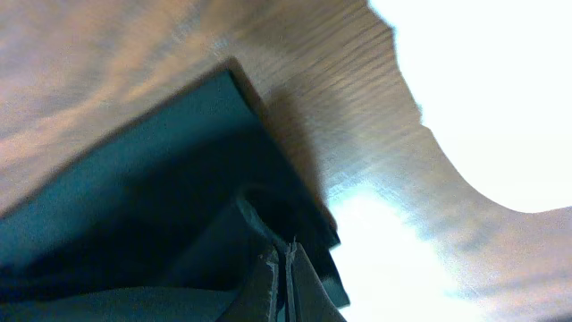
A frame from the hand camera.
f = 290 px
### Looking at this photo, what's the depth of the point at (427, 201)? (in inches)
7in.

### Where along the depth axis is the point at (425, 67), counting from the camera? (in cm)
14cm.

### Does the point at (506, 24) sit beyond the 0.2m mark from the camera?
No.

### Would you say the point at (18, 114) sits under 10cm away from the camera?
No.

